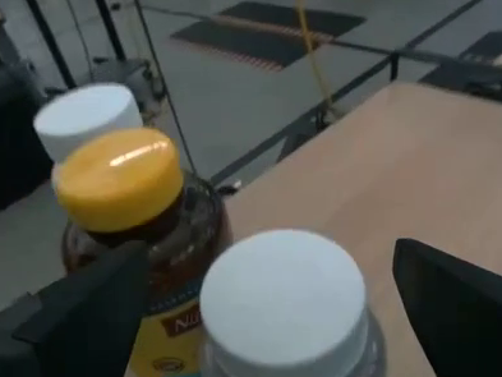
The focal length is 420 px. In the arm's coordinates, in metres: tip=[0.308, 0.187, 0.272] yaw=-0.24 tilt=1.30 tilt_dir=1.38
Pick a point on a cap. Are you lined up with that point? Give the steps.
Cap: pixel (284, 294)
Going straight down, the gripper lands at: (278, 293)
Offset right in the picture ≈ 0.001 m
Offset up in the picture ≈ -0.001 m
Picture right, in the arm's axes = (cos(yaw), sin(yaw)) = (cos(-0.24), sin(-0.24)) = (0.971, -0.238)
Picture up, in the arm's axes = (-sin(yaw), cos(yaw)) = (0.238, 0.971)
Move = offset right × picture right + offset up × picture up = 0.001 × (0.971, -0.238) + (-0.001) × (0.238, 0.971) = (0.001, -0.001) m
Target = tip + move = (0.308, 0.187) + (0.001, -0.001) = (0.309, 0.186) m
Length of the move = √(0.001² + (-0.001)²) = 0.001 m
Lined up (within 0.02 m)? 0.001 < 0.02, so yes
